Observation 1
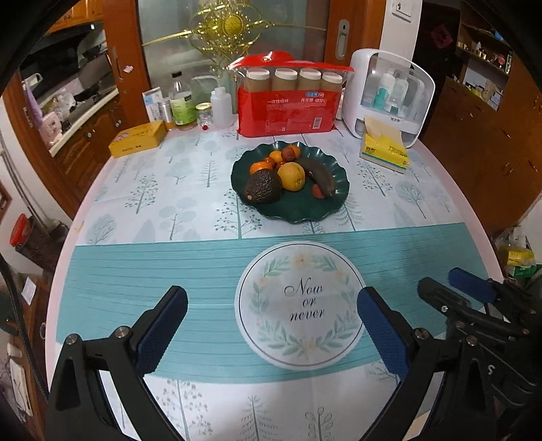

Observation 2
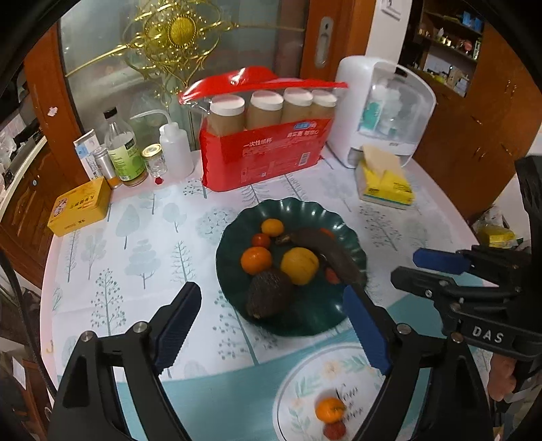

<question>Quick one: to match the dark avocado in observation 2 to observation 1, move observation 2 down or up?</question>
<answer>up</answer>
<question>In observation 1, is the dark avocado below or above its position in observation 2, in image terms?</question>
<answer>above</answer>
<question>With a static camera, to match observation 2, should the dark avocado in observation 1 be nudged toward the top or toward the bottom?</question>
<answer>toward the bottom</answer>
